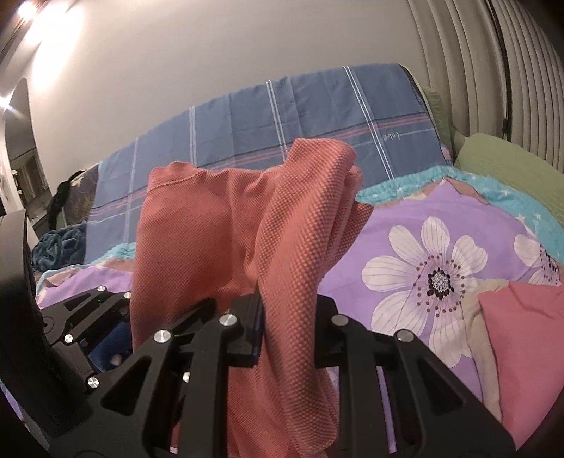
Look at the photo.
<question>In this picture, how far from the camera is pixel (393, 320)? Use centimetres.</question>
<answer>23.6 centimetres</answer>
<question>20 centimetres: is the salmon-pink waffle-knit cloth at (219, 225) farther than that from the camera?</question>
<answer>no</answer>
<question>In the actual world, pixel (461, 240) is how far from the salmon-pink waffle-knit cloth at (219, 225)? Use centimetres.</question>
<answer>38.3 centimetres</answer>
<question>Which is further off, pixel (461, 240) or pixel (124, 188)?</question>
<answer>pixel (124, 188)</answer>
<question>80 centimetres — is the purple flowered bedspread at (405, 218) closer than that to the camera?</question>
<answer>yes</answer>
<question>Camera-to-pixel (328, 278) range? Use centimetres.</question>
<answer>31.6 centimetres</answer>
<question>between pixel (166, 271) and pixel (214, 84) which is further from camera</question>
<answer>pixel (214, 84)</answer>
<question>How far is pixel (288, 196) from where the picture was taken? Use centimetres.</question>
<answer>11.3 centimetres</answer>
